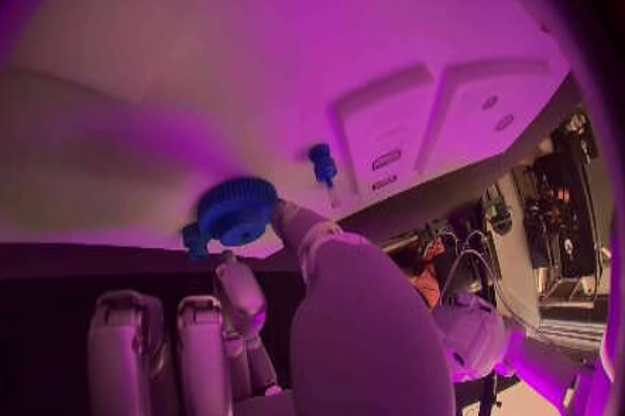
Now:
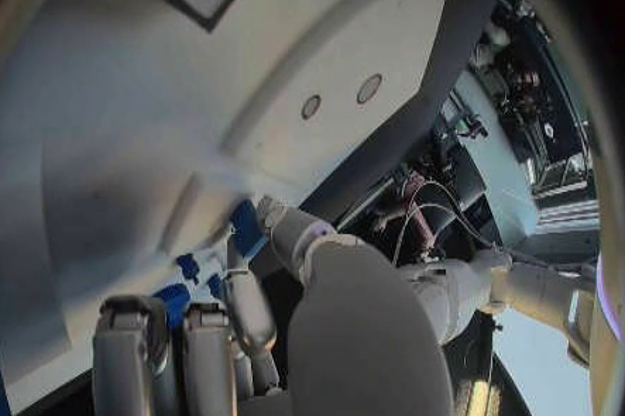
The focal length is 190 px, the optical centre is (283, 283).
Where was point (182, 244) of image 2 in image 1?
[358, 124]
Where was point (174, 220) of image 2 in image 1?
[380, 87]
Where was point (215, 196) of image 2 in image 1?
[413, 106]
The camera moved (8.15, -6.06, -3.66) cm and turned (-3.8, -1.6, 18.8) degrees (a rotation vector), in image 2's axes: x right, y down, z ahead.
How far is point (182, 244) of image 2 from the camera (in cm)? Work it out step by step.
Match in image 1: (358, 124)
Lens distortion: too large to triangulate
Depth by eye ≈ 11.2 cm
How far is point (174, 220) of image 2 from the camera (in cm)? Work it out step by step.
Match in image 1: (380, 87)
Lens distortion: too large to triangulate
Depth by eye ≈ 9.4 cm
